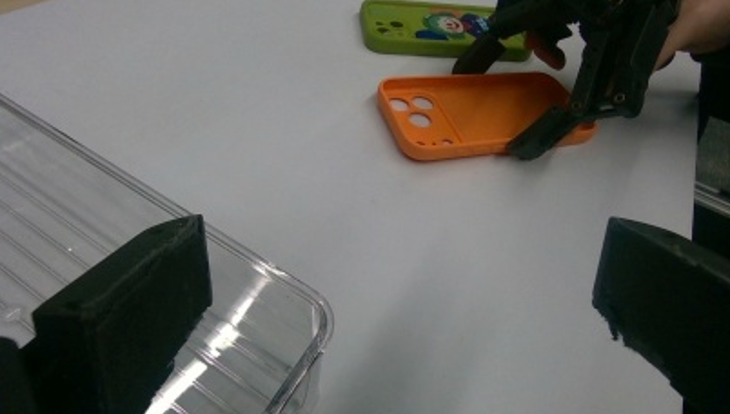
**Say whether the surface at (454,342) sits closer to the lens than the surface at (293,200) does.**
yes

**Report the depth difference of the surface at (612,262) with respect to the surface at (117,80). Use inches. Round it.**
Estimated -7 inches.

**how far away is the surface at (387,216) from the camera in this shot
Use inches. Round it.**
Around 9 inches.

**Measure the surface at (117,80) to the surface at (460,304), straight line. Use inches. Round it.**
The distance is about 10 inches.

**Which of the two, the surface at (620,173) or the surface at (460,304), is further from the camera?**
The surface at (620,173).

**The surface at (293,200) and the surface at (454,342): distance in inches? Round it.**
About 4 inches.

